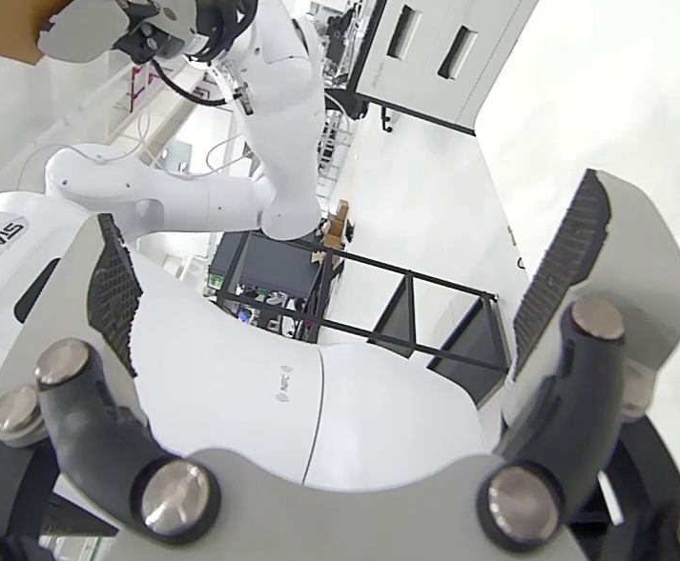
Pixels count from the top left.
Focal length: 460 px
Guess how far the spot at (336, 170) is from the lens. No need to be exact.
564 cm
Looking at this photo, what's the depth of the spot at (371, 557)? No need to be exact.
6 cm
Find the distance between the spot at (51, 250) and the camera. No need to be exact.
41 cm
Please report the distance between the lens and the spot at (14, 277). No need to be exact.
37 cm
The spot at (609, 190) is how far from the spot at (336, 170)? No need to be exact.
572 cm
